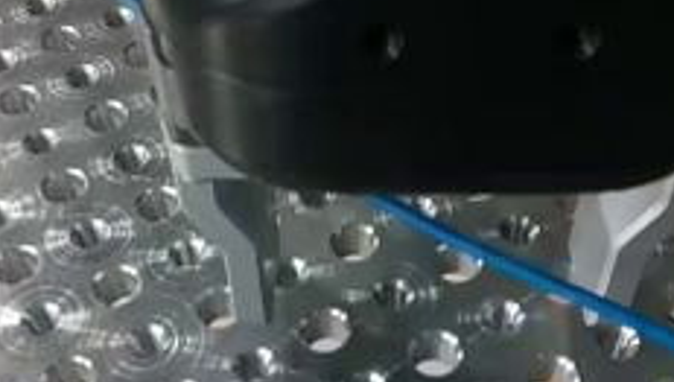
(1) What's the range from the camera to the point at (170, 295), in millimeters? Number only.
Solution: 164
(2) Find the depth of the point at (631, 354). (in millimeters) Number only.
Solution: 152
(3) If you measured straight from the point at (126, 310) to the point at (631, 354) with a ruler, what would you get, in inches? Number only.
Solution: 3.6
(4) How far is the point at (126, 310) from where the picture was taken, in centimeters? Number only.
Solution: 16.2
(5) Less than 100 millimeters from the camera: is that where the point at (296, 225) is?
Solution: no
